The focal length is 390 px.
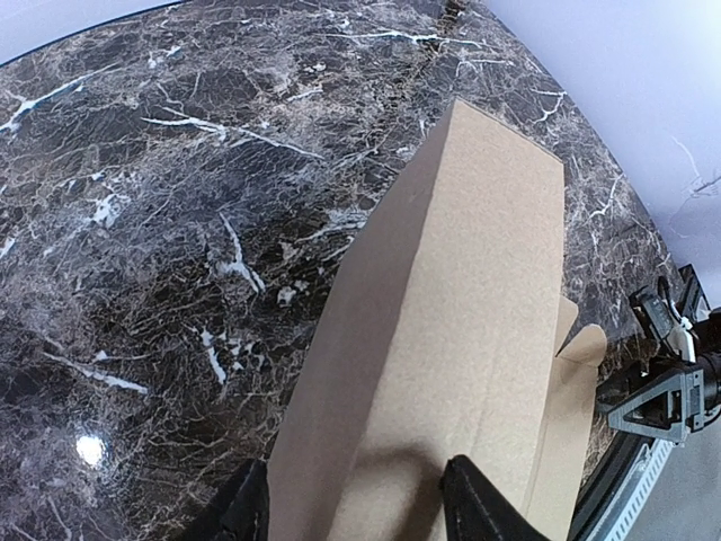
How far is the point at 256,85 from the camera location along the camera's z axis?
1.122ft

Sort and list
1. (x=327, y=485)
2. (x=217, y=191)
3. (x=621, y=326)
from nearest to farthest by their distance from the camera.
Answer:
(x=327, y=485) < (x=217, y=191) < (x=621, y=326)

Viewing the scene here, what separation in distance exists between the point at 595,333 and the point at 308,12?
0.494 meters

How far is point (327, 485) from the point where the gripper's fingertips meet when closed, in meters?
0.018

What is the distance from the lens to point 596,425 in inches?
13.51

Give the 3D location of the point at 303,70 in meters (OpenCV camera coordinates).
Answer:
(-0.050, -0.212, 0.368)

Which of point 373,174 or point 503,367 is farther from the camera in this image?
point 373,174

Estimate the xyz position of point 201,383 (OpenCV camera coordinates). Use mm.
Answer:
(-103, 76, 244)

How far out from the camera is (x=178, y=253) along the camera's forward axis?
10.54 inches

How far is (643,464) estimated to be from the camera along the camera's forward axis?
347 mm

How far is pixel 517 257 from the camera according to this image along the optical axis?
0.126m

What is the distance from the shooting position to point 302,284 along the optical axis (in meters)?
0.292

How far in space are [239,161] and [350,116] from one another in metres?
0.126

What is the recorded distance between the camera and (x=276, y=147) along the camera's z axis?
1.066 ft

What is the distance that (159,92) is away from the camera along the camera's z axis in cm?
30.5

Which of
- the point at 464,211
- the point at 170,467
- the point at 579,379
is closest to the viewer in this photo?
the point at 464,211

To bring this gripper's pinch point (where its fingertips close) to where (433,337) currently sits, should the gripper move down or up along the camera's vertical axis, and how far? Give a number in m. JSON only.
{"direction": "up", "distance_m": 0.035}

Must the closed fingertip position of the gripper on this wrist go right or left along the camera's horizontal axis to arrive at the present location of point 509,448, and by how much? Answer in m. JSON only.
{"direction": "right", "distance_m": 0.045}

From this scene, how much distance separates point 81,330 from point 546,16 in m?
0.847

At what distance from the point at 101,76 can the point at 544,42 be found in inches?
29.02

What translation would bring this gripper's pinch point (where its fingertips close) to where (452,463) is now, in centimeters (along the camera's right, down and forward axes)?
(2.3, -0.7, -0.7)

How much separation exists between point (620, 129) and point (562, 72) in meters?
0.154

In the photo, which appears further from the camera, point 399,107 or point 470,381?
point 399,107

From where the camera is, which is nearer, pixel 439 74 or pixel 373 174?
pixel 373 174

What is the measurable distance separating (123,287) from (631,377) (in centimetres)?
48.9

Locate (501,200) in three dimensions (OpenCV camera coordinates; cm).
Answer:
(5.5, -2.6, 13.2)

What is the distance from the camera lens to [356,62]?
39.8cm
